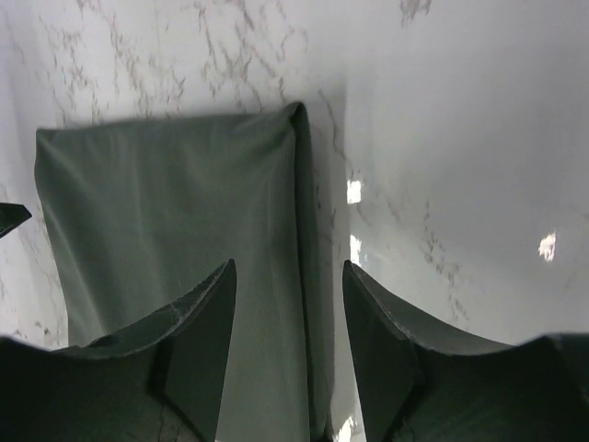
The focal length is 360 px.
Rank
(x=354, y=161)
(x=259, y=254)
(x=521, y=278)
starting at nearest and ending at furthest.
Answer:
1. (x=521, y=278)
2. (x=354, y=161)
3. (x=259, y=254)

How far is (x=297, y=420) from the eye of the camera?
0.206m

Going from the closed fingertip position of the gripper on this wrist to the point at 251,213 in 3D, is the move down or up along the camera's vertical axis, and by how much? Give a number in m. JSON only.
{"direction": "up", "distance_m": 0.025}

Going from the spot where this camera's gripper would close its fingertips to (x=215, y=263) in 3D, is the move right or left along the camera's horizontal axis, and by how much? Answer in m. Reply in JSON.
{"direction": "left", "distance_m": 0.044}

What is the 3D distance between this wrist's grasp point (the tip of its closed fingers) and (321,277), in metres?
0.050

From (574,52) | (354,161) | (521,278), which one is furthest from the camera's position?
(354,161)

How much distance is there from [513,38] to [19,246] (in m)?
0.458

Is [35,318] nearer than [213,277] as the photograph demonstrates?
No

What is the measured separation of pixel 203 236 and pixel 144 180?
0.183 feet

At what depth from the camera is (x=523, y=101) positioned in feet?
0.436

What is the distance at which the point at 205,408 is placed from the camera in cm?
9.8

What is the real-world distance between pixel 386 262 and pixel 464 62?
92mm

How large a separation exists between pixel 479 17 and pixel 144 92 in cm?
19.4

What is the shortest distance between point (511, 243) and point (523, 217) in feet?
0.037

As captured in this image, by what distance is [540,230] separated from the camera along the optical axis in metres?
0.139

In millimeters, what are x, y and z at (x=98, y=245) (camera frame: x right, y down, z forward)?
(-143, 17, 265)

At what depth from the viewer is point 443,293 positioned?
0.538 ft

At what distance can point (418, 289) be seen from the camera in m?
0.170

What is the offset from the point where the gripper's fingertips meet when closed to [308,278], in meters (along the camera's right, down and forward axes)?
(0.010, 0.009, 0.042)

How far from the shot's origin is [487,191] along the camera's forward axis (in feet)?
0.478

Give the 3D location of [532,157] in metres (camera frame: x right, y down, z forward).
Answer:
(0.091, -0.025, 0.135)

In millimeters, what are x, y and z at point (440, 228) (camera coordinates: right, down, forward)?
(65, 3, 158)

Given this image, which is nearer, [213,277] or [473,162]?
[213,277]

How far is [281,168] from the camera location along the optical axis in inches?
6.87

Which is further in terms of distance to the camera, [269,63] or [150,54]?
[150,54]

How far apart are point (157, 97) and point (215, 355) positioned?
0.179 m

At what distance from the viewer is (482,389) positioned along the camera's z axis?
4.8 cm
